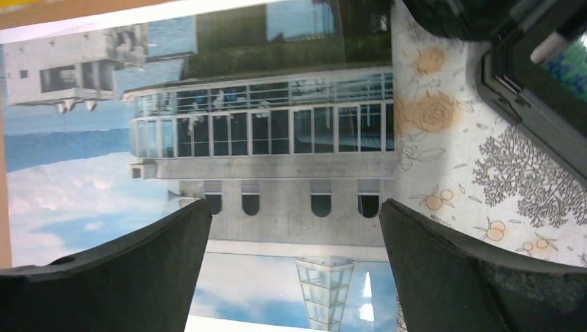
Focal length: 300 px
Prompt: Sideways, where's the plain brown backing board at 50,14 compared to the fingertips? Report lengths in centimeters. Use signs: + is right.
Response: -24

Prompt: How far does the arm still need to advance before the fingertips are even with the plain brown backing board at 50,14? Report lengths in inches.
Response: 9

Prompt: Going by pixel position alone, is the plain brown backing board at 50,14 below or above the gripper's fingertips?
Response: above

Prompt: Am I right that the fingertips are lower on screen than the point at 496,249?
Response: no

